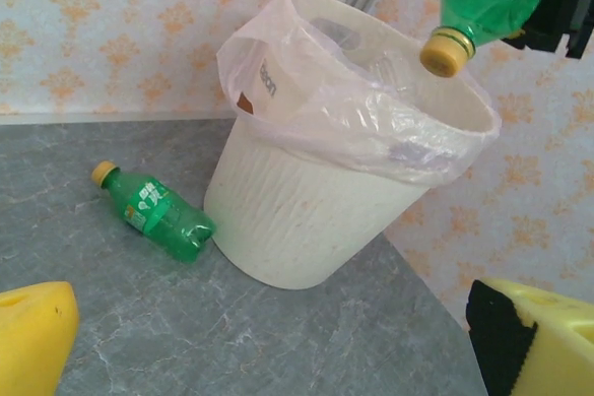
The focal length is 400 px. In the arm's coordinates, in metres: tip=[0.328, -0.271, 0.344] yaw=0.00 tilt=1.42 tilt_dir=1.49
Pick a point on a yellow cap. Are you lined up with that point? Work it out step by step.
Yellow cap: at (448, 50)
Going straight down, the gripper lands: below the image
Gap right in the image ≈ 0.110 m
Gap up in the image ≈ 0.196 m
Image right, in the arm's axes = (cos(yaw), sin(yaw)) = (cos(0.00), sin(0.00)) = (1.000, 0.000)
Image up, in the arm's axes = (-sin(yaw), cos(yaw)) = (0.000, 1.000)
Move = gap right * image right + gap up * image up = 0.110 * (1.000, 0.000) + 0.196 * (0.000, 1.000) = (0.110, 0.196) m
Goal = tip + move = (0.328, -0.271) + (0.110, 0.196) = (0.438, -0.075) m
Distance to move = sqrt(0.110^2 + 0.196^2) = 0.225 m
Lined up (within 0.02 m)? 0.225 >= 0.02, so no
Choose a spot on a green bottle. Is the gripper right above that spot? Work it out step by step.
Green bottle: at (148, 205)
Going straight down, the gripper lands: below the image
Gap right in the image ≈ -0.020 m
Gap up in the image ≈ 0.278 m
Image right, in the arm's axes = (cos(yaw), sin(yaw)) = (cos(0.00), sin(0.00)) = (1.000, 0.000)
Image up, in the arm's axes = (-sin(yaw), cos(yaw)) = (0.000, 1.000)
Move = gap right * image right + gap up * image up = -0.020 * (1.000, 0.000) + 0.278 * (0.000, 1.000) = (-0.020, 0.278) m
Goal = tip + move = (0.328, -0.271) + (-0.020, 0.278) = (0.308, 0.007) m
Distance to move = sqrt((-0.020)^2 + 0.278^2) = 0.279 m
Lined up (within 0.02 m)? 0.279 >= 0.02, so no
